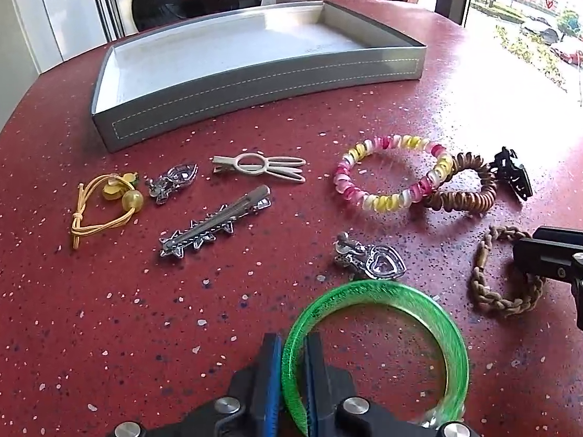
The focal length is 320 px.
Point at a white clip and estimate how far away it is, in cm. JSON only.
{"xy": [261, 166], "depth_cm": 18.5}
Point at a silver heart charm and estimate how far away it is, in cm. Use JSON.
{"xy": [374, 258], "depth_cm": 14.5}
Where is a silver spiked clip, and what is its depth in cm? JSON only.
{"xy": [211, 226], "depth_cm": 15.7}
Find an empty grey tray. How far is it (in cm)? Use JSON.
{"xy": [259, 85], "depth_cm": 21.4}
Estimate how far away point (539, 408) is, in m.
0.11
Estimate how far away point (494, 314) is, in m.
0.13
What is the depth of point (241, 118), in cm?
22.1
